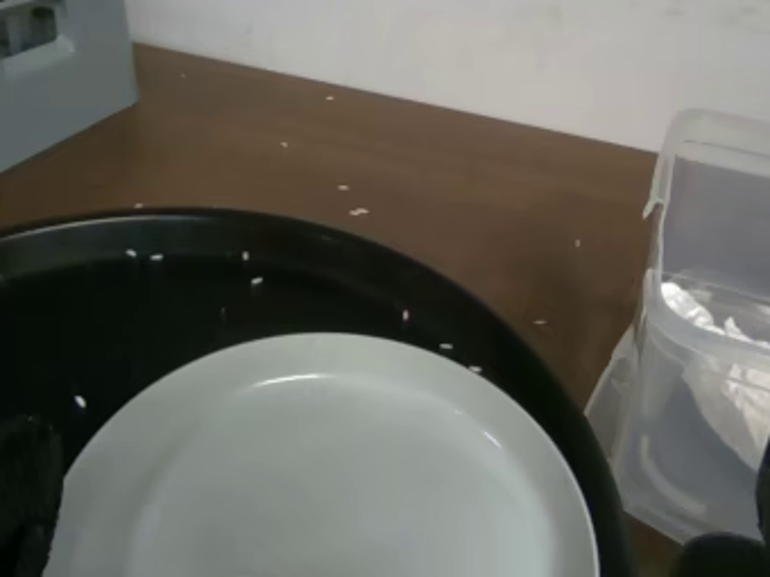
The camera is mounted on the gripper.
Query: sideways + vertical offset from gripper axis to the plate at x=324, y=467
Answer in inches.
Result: left: 1.3 / down: 5.9
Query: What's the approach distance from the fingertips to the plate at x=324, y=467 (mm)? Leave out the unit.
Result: 146
